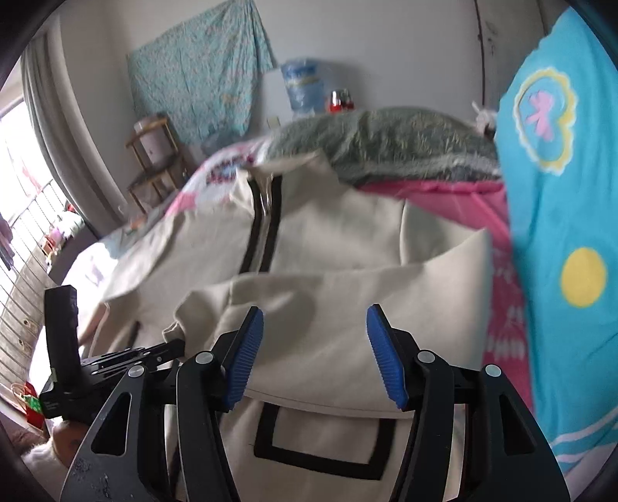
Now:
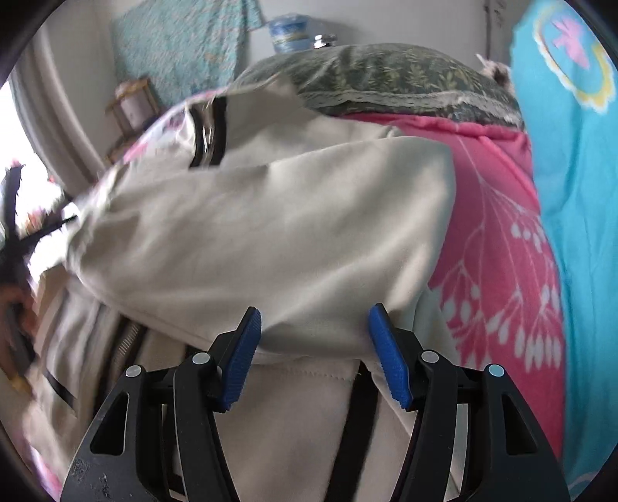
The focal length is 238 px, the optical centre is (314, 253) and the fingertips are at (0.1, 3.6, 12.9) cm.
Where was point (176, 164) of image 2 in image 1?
[237, 223]
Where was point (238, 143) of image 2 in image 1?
[291, 211]
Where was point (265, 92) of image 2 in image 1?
[309, 168]
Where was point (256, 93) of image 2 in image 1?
[302, 169]
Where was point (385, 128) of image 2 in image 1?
[401, 202]
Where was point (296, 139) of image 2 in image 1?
[336, 211]
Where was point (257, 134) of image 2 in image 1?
[305, 204]
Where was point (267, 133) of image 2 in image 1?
[313, 204]
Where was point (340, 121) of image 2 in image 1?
[366, 194]
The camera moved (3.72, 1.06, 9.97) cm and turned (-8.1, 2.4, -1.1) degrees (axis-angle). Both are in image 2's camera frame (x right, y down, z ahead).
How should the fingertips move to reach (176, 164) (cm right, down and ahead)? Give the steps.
Same point in image 1: (237, 223)
Lens distortion: too large to triangulate
Depth: about 24.4 cm
Right of the camera: about -17.2 cm
Down from the camera: about -11.1 cm
From the fingertips = (right, down, depth) - fingertips = (-17.2, -11.1, 24.4) - (0.1, 3.6, 12.9) = (-17.3, -14.7, 11.5) cm
Is that point where the fingertips would close? no
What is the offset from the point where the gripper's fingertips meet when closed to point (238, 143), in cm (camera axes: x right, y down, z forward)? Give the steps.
Same point in image 1: (291, 211)
Lens distortion: too large to triangulate
Depth: about 23.5 cm
Right of the camera: about -8.5 cm
Down from the camera: about -12.2 cm
From the fingertips = (right, down, depth) - fingertips = (-8.5, -12.2, 23.5) - (0.1, 3.6, 12.9) = (-8.6, -15.8, 10.6) cm
Is that point where the fingertips would close? no
